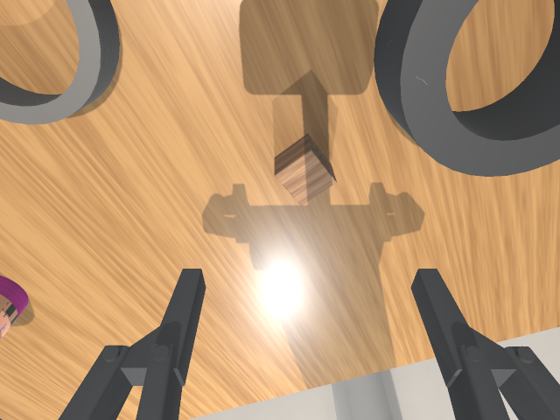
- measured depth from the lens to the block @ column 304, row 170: 20 cm
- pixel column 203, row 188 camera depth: 23 cm
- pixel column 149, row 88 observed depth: 20 cm
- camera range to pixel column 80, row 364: 34 cm
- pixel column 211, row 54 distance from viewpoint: 19 cm
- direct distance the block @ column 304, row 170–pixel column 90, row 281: 21 cm
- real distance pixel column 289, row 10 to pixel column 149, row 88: 9 cm
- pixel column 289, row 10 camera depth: 18 cm
